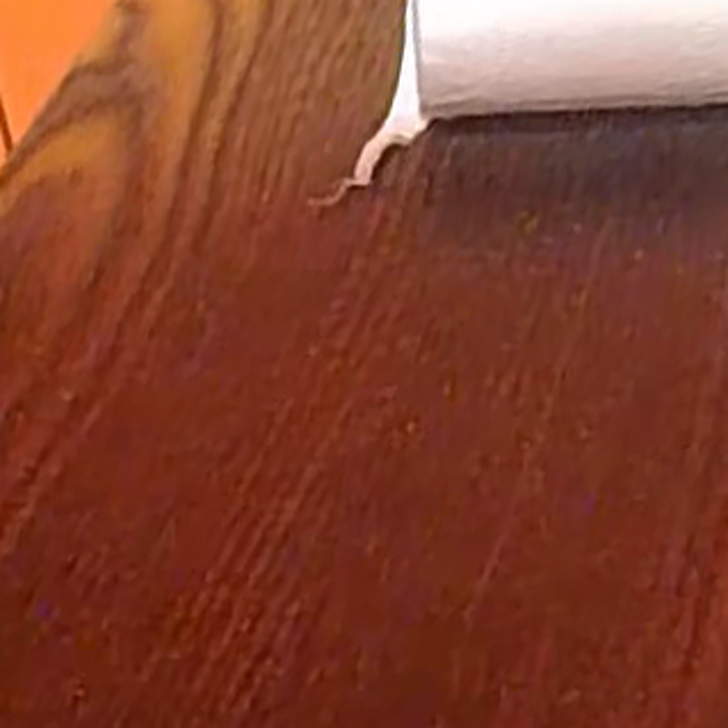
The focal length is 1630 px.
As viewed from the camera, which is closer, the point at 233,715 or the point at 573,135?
the point at 233,715

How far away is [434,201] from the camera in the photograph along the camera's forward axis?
1.026 feet

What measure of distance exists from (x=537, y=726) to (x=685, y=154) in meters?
0.122

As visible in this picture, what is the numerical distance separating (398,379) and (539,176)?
0.183ft

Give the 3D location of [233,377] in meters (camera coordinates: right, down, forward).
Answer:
(-0.023, 0.002, 0.292)

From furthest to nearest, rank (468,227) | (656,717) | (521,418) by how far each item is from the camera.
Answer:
(468,227)
(521,418)
(656,717)

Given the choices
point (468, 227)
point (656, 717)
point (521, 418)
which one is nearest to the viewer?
point (656, 717)

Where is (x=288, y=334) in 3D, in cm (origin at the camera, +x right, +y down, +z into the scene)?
(-1.4, -0.5, 29.6)

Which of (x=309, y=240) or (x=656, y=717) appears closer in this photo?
(x=656, y=717)

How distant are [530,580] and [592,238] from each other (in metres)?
0.072

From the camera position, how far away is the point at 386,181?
0.317 meters

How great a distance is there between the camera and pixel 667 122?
0.319 meters

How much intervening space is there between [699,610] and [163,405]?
9.9 cm

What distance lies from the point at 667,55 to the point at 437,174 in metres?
0.049

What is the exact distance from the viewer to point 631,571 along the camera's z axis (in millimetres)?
263

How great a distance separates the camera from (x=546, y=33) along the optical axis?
0.301 metres

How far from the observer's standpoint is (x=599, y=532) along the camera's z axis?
0.880ft

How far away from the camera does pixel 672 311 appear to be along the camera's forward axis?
0.292m

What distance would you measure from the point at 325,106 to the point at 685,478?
4.13 inches

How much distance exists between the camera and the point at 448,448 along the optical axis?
0.278m

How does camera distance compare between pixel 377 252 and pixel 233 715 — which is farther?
pixel 377 252

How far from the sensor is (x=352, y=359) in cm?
29.1

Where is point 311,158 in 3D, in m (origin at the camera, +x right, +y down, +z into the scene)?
(-0.010, -0.040, 0.316)
